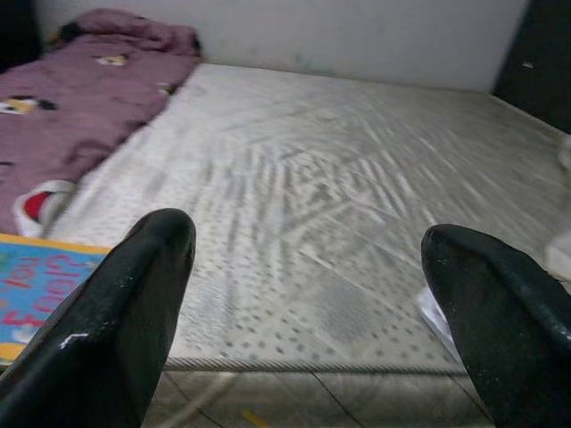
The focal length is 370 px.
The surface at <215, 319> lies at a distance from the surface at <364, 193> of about fifteen inches.
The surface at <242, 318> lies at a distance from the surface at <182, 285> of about thirteen inches.
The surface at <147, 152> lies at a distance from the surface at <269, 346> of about twenty inches.
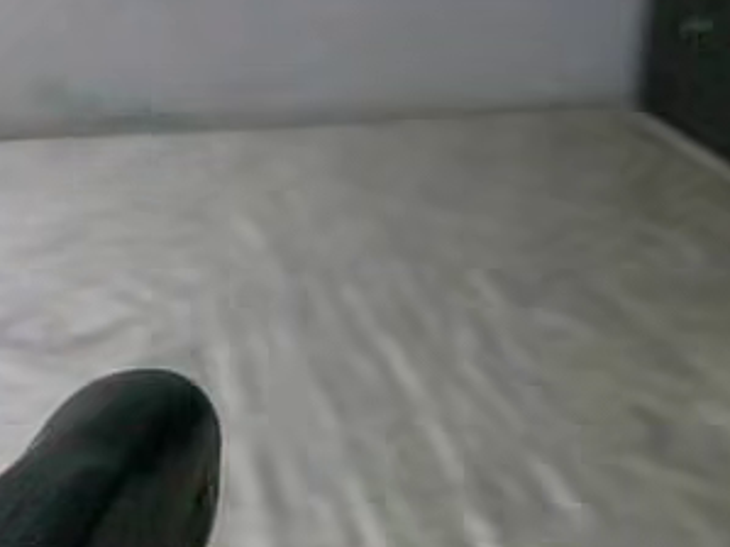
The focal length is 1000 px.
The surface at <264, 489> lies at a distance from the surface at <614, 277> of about nineteen inches.
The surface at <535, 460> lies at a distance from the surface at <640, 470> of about three inches.
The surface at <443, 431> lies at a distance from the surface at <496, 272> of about eleven inches.
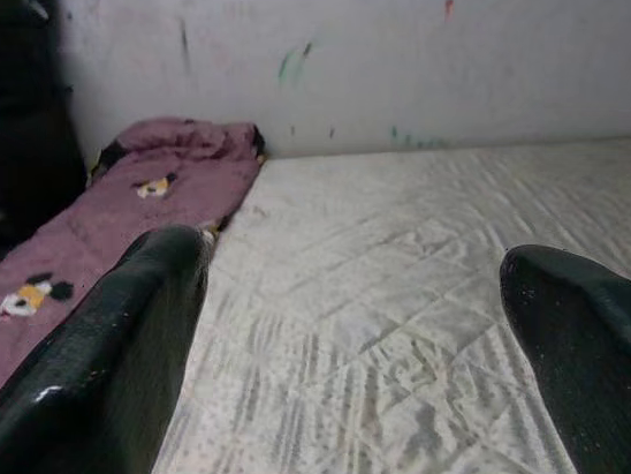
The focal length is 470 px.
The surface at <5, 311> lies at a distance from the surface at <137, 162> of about twenty-four inches.
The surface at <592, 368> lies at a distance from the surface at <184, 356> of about three inches.
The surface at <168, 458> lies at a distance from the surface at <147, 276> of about twenty-one inches.
